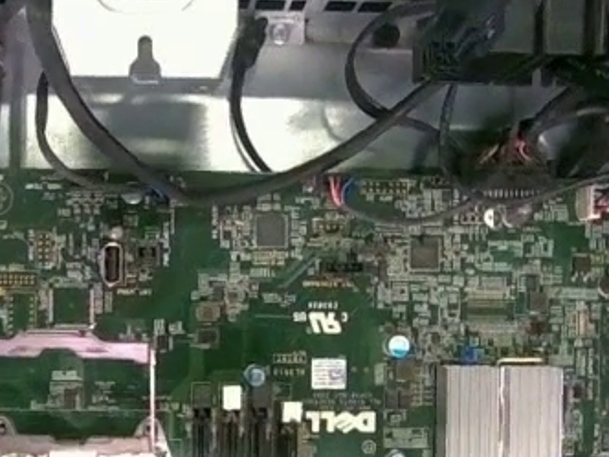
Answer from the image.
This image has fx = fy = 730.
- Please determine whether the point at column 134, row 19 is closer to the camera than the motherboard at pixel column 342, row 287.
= yes
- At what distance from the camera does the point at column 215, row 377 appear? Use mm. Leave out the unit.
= 267
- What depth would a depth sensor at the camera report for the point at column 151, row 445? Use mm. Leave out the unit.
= 252
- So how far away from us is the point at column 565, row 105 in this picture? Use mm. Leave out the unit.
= 280
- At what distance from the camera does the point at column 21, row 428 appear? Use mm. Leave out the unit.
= 253
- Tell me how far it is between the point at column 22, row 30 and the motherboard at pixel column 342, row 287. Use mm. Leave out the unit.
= 159
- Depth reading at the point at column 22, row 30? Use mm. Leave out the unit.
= 280
